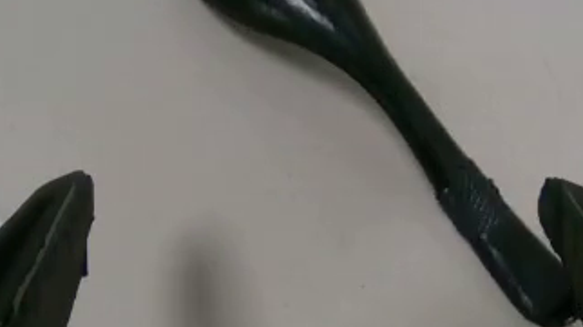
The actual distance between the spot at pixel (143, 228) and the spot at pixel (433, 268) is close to 3.1 in.
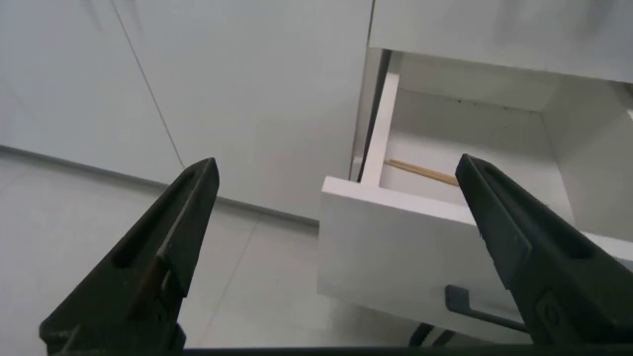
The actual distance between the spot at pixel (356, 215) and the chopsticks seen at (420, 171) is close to 10.4 in.
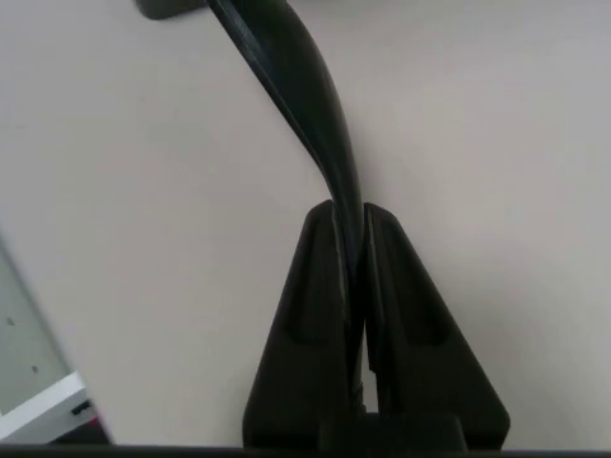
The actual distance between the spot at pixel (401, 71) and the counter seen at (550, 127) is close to 2.2 in.
